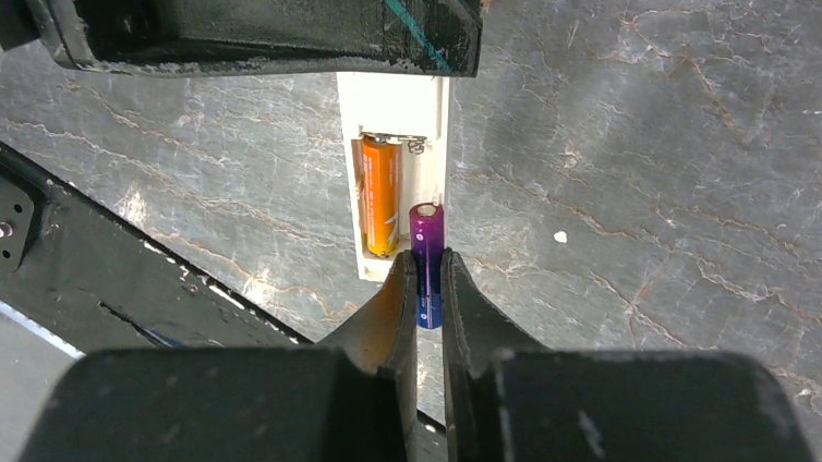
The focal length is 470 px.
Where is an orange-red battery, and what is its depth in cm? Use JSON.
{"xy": [378, 152], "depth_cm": 13.0}
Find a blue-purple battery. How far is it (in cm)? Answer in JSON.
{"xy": [426, 214], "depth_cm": 13.5}
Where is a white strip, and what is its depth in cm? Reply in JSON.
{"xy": [15, 317], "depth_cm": 34.7}
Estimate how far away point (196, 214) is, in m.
0.292
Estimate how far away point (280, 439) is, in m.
0.030
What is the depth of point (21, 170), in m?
0.307
